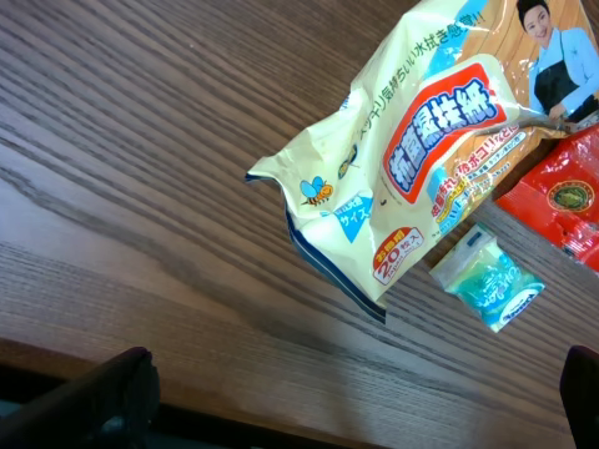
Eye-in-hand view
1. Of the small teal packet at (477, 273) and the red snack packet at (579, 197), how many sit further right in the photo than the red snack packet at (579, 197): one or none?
none
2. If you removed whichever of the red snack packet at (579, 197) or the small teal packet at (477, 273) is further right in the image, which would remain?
the small teal packet
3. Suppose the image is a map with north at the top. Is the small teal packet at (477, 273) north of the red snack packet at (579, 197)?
no
